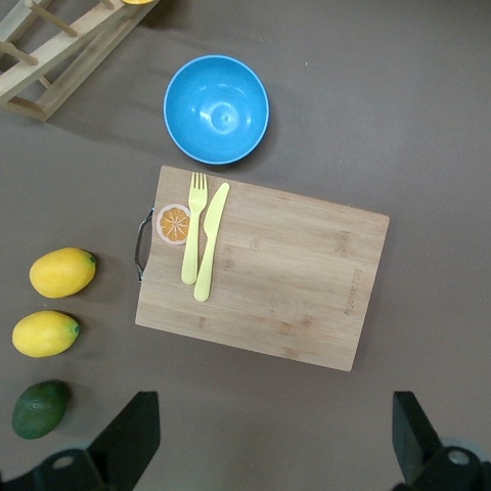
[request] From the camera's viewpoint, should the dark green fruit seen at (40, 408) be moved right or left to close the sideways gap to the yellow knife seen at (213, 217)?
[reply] right
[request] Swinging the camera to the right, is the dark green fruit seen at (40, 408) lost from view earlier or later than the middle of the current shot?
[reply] earlier
